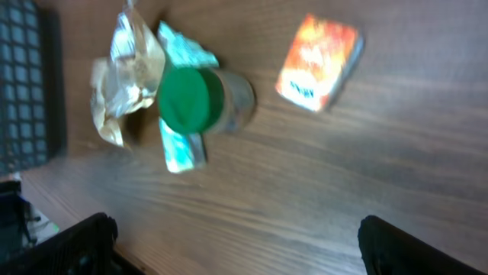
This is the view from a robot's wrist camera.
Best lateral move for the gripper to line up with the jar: left.
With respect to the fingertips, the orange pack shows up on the right side of the frame.
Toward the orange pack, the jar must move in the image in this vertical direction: up.
